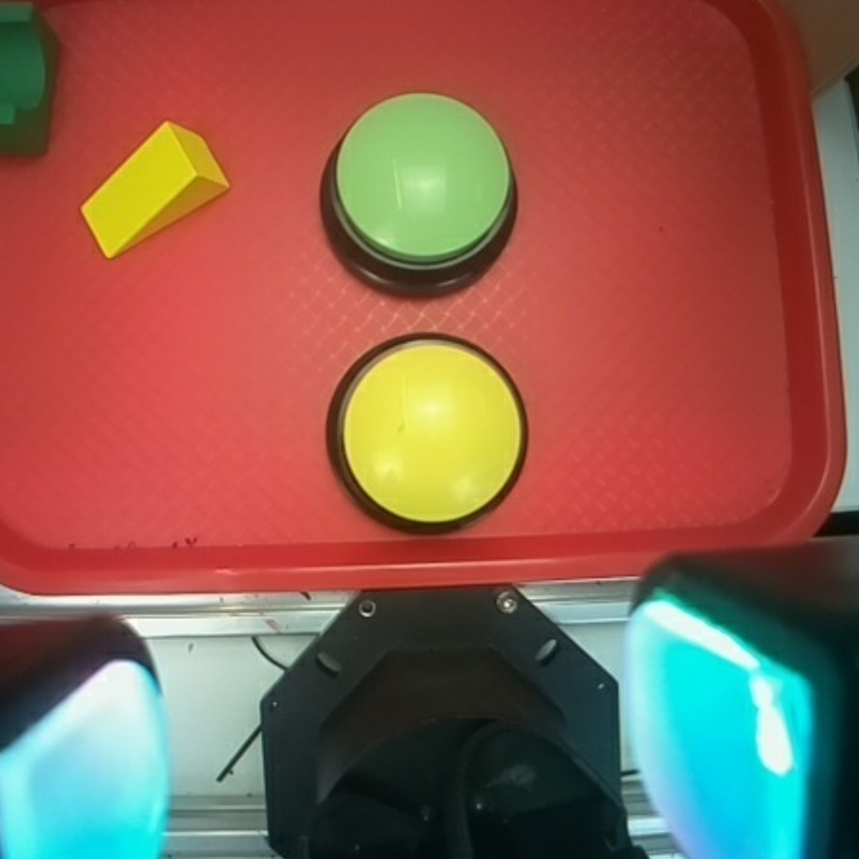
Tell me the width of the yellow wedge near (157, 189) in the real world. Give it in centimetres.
3.5 centimetres
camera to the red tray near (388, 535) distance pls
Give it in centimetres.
28.6 centimetres, roughly.
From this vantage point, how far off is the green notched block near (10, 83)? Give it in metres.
0.283 metres or so.
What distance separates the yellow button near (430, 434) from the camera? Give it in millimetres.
Approximately 251 millimetres.
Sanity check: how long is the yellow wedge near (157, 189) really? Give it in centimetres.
Looks like 6.7 centimetres.
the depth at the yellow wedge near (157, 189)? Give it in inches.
Estimated at 10.9 inches.
